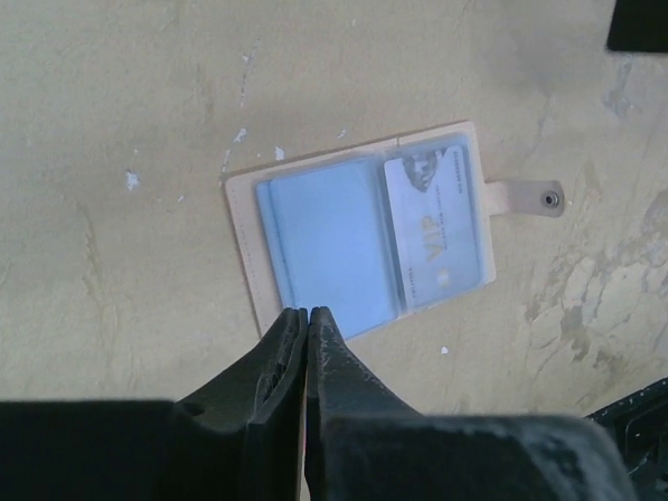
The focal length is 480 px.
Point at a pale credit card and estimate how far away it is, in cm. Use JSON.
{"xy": [426, 176], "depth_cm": 27.7}
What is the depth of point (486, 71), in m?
0.296
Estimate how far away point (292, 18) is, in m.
0.237
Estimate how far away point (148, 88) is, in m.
0.211
